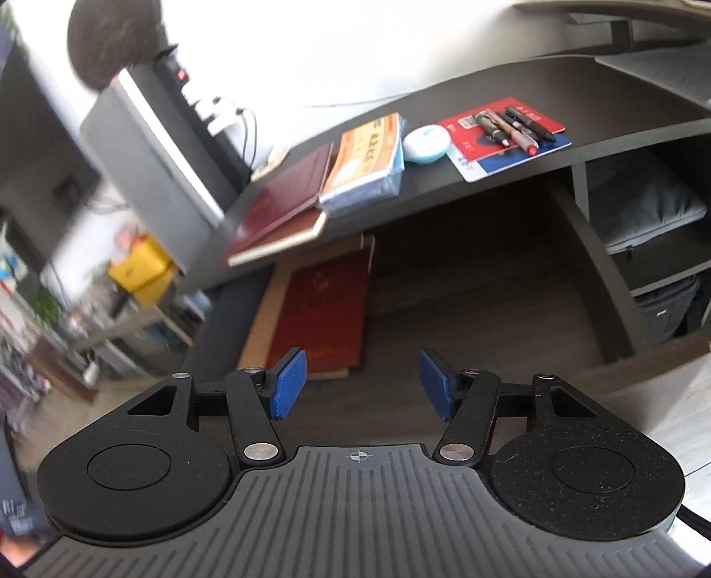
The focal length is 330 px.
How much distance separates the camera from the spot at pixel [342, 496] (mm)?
Looking through the camera, the spot at pixel [342, 496] is about 46 mm away.
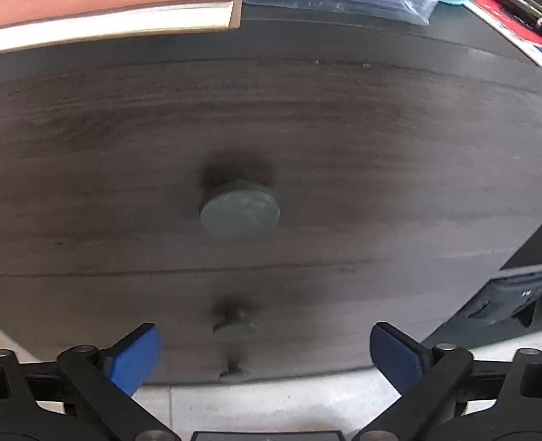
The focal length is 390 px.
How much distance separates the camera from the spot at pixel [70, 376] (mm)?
Looking through the camera, the spot at pixel [70, 376] is about 76 mm away.
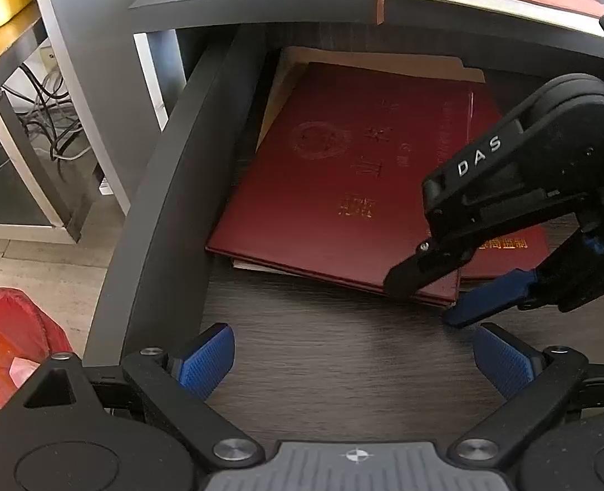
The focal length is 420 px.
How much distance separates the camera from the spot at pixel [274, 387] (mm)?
Looking through the camera, the spot at pixel [274, 387] is about 209 mm away.
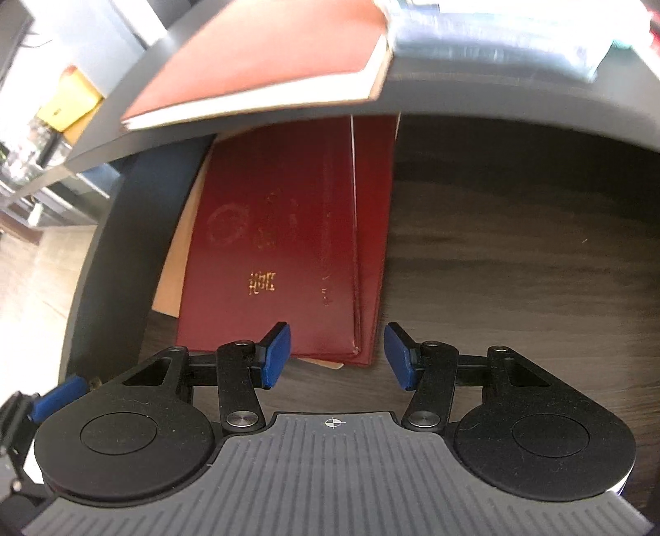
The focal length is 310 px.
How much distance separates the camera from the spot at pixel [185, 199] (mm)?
Looking through the camera, the spot at pixel [185, 199] is about 286 mm away.
